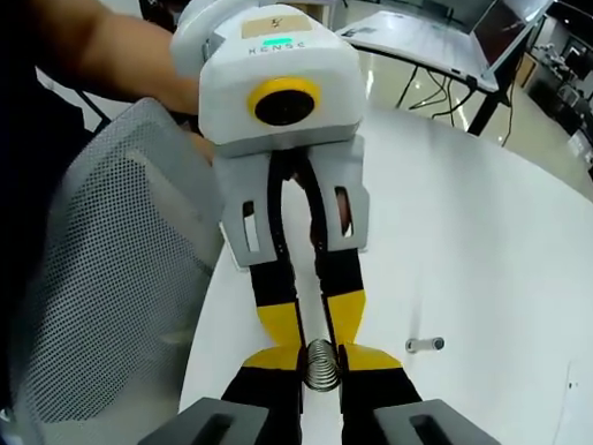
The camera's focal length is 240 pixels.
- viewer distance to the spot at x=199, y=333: 9 inches.
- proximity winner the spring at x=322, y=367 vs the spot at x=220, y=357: The spring at x=322, y=367.
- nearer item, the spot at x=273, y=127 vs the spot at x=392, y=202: The spot at x=273, y=127.
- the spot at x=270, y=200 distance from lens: 5 inches.
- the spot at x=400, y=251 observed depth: 10 inches.
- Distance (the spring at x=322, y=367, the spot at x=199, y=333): 7 inches.
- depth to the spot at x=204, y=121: 4 inches.
